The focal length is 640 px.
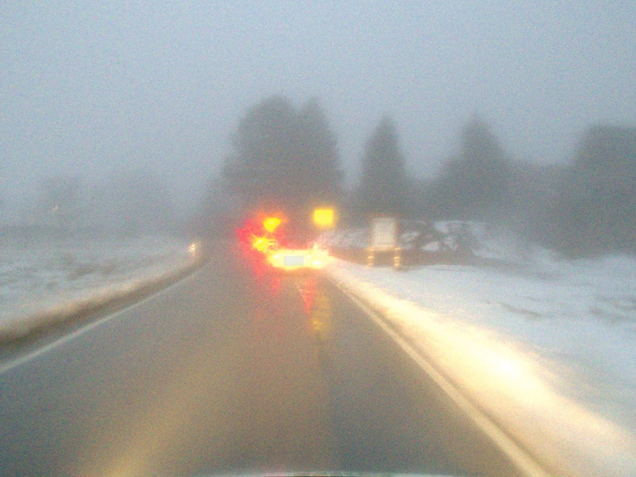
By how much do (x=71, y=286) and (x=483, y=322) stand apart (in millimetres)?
12028

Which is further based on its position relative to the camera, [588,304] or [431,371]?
[588,304]

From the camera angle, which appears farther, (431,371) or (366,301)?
(366,301)

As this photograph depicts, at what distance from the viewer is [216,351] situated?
842cm

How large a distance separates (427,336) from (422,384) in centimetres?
315

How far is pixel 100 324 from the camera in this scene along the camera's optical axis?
11.2m

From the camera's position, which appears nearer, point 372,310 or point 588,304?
point 372,310

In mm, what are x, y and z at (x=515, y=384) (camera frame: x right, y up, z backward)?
(1996, -1408, -6523)

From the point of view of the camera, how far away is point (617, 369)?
24.4 ft

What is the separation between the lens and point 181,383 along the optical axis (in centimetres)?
669

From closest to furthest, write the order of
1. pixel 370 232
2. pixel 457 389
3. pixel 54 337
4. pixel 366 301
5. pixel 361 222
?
pixel 457 389 < pixel 54 337 < pixel 366 301 < pixel 370 232 < pixel 361 222

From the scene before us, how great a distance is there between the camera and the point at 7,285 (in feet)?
59.5

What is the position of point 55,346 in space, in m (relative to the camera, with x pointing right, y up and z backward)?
(-3.71, -1.45, -9.04)

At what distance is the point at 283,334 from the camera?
10082mm

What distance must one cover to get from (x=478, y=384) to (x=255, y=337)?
3.99m

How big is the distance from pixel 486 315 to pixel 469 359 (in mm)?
4684

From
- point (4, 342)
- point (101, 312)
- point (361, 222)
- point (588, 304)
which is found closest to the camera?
point (4, 342)

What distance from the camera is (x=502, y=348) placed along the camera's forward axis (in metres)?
7.68

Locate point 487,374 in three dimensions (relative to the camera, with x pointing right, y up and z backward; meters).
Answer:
(1.89, -1.45, -7.21)

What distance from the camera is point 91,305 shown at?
13.7 m

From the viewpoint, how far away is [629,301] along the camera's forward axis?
17618 mm

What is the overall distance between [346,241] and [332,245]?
81 centimetres

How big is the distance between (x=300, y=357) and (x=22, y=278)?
1644 centimetres
